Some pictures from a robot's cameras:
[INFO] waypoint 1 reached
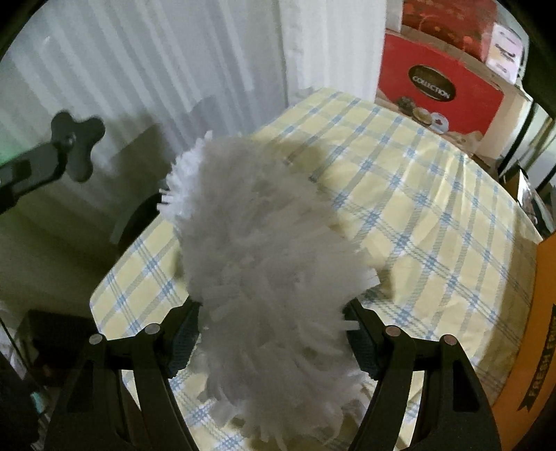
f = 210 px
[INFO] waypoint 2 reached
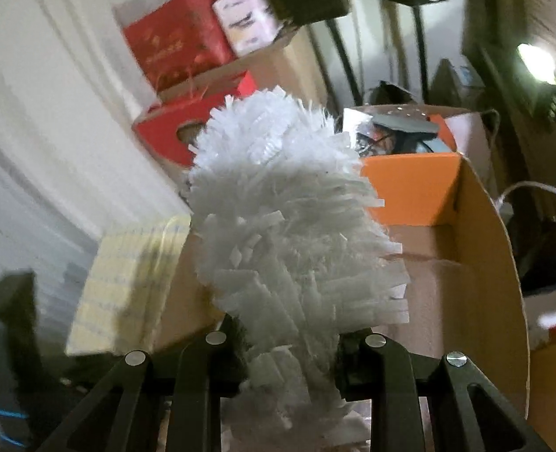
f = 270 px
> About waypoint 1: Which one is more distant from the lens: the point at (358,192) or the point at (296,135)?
The point at (296,135)
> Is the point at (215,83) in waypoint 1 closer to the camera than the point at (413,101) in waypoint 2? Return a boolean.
True
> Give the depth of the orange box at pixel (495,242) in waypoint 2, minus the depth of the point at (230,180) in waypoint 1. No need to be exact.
21 millimeters
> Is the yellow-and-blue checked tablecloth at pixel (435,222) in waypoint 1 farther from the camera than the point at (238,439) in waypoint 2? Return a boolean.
True
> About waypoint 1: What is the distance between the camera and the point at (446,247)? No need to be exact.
125 millimeters
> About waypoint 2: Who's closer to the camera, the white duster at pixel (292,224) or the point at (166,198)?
The white duster at pixel (292,224)
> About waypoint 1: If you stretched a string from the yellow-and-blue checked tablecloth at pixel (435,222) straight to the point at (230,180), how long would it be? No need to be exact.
157 millimeters
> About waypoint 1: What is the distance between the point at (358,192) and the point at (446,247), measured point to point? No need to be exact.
86 millimeters
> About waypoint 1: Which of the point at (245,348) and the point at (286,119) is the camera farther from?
The point at (286,119)
